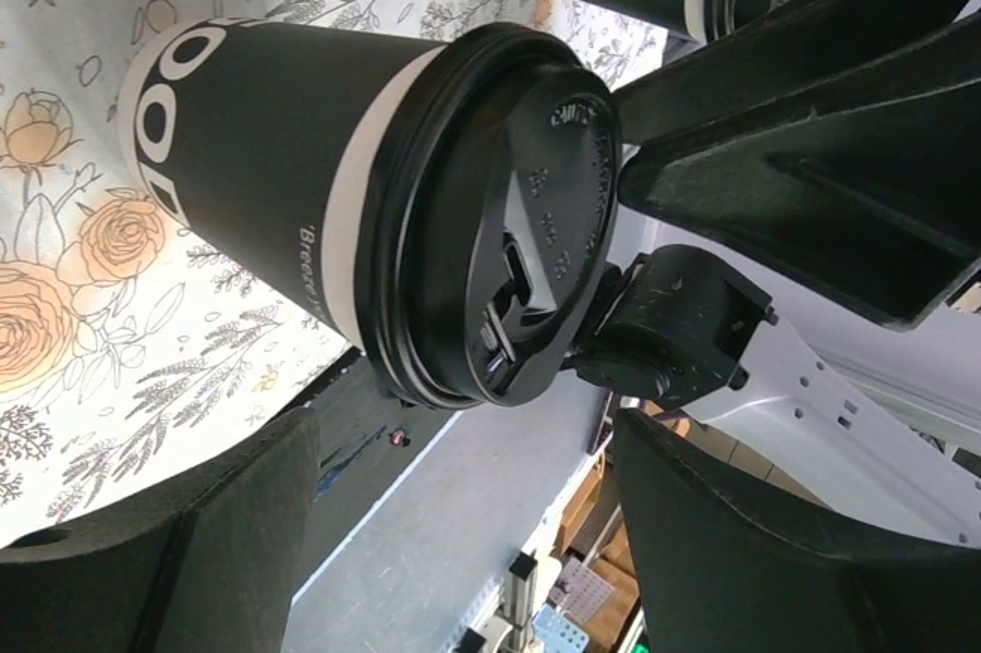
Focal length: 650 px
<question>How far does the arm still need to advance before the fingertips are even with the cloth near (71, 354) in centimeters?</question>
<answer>3.9cm</answer>
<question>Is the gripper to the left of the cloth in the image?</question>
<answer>No</answer>
